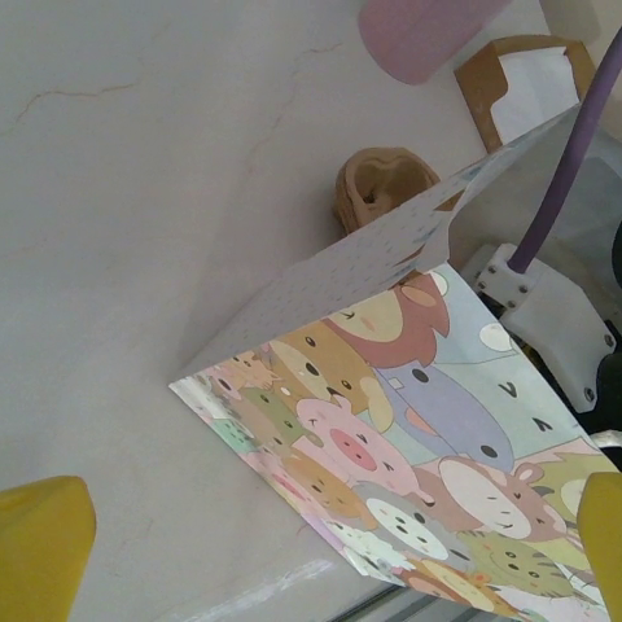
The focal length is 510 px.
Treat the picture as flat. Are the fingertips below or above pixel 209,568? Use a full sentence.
The fingertips appear above pixel 209,568 in the picture.
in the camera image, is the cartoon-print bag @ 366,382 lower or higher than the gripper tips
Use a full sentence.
The cartoon-print bag @ 366,382 is higher in the camera image.
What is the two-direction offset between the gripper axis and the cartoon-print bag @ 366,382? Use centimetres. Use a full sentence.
The in-plane displacement from the gripper axis to the cartoon-print bag @ 366,382 amounts to 1.3 centimeters right and 3.9 centimeters down.
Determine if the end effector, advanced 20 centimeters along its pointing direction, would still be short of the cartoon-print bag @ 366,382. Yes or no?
no
